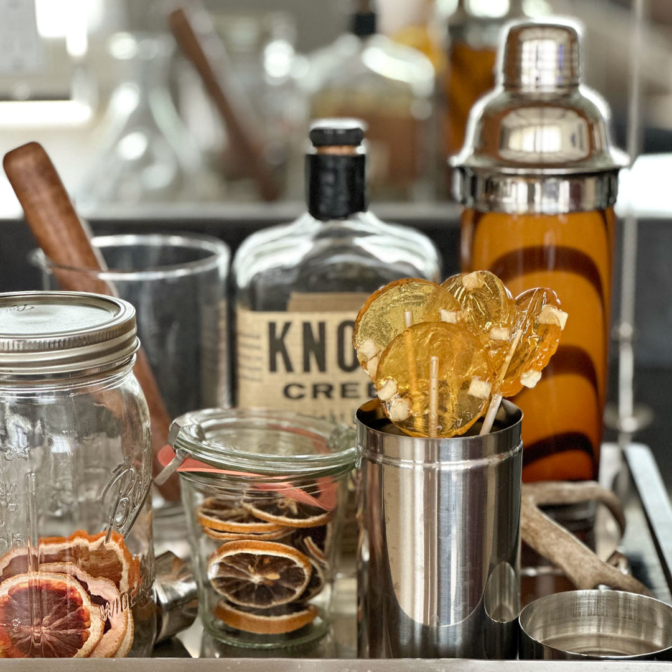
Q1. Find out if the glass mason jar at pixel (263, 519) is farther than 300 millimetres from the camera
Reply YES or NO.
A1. YES

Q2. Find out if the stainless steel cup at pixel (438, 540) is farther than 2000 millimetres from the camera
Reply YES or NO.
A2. NO

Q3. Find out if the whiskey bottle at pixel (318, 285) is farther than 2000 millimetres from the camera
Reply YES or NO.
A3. NO

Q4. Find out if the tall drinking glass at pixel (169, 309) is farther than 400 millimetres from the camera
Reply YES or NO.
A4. YES

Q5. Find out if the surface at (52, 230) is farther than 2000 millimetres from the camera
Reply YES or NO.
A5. NO

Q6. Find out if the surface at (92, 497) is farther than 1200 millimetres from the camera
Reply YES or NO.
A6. NO

